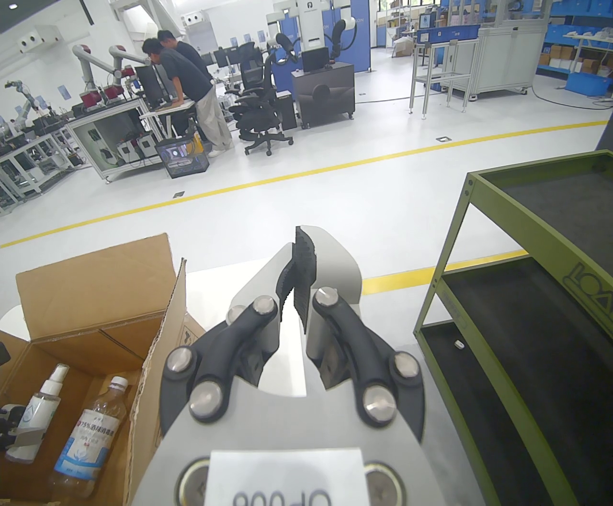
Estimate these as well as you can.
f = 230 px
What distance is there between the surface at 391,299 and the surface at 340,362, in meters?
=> 1.169
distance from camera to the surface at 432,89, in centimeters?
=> 339.3
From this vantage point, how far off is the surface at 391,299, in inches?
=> 44.5
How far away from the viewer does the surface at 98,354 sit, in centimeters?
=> 41.1
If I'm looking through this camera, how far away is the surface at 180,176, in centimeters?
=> 283.2
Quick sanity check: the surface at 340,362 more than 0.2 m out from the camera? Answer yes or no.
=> no
